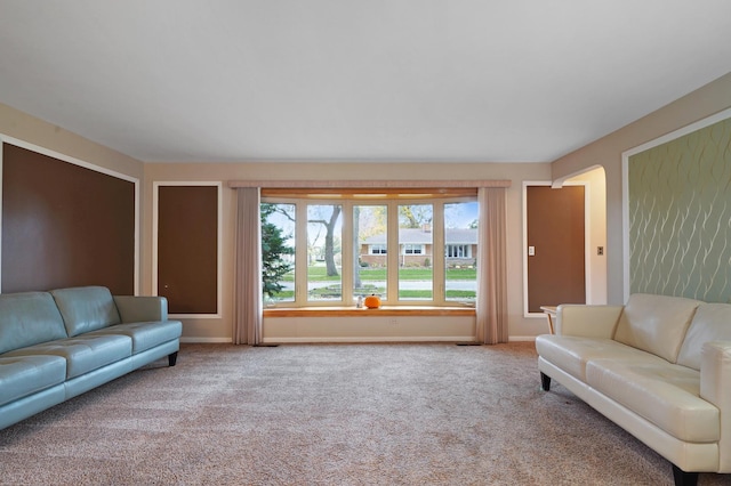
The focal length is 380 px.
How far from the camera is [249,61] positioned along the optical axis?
8.34 ft

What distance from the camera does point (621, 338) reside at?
10.8 ft

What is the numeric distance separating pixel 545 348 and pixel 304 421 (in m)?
2.12

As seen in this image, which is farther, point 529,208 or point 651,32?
point 529,208

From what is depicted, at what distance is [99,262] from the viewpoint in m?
4.42

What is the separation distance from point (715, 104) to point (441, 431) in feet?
10.4

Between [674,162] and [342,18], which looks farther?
[674,162]

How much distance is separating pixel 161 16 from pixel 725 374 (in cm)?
347

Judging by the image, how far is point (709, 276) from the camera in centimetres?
291

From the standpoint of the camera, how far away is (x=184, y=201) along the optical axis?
525 centimetres

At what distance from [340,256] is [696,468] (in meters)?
4.41

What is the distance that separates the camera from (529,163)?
533 centimetres

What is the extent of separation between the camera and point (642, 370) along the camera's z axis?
2412 millimetres

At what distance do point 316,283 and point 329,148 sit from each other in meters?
2.06

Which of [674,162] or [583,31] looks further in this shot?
[674,162]

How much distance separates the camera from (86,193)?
4.21m

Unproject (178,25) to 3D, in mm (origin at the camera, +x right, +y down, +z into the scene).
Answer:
(-1062, -1237, 2139)

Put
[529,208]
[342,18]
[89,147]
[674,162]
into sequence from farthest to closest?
[529,208] → [89,147] → [674,162] → [342,18]

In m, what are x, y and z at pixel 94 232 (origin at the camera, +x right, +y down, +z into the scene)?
(-3.12, -0.12, 4.33)

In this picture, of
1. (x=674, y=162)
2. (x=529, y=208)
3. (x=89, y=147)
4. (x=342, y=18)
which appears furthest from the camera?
(x=529, y=208)

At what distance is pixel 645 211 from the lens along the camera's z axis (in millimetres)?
3545

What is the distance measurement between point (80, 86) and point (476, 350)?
4.82 metres

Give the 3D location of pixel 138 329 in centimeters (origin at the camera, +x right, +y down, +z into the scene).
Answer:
(-222, 84, 368)
